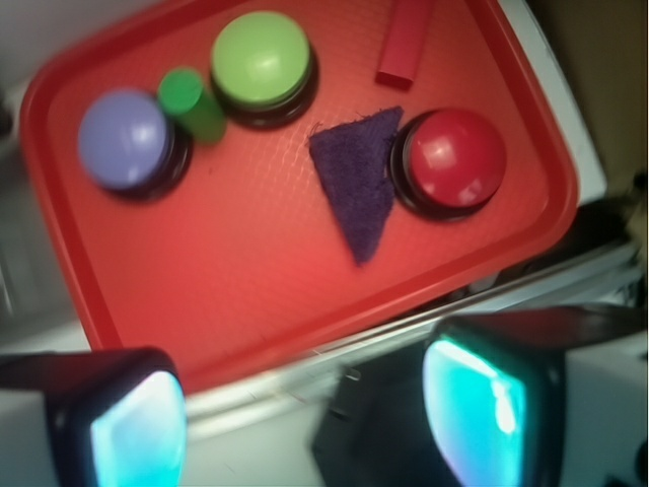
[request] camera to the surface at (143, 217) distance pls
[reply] It's 26.6 cm away.
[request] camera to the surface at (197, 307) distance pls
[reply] It's 26.2 cm away.
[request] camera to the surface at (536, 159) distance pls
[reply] It's 26.5 cm away.
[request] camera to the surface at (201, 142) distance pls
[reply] It's 26.4 cm away.
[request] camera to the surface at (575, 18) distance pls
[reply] It's 25.8 cm away.
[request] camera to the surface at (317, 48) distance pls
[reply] It's 26.9 cm away.
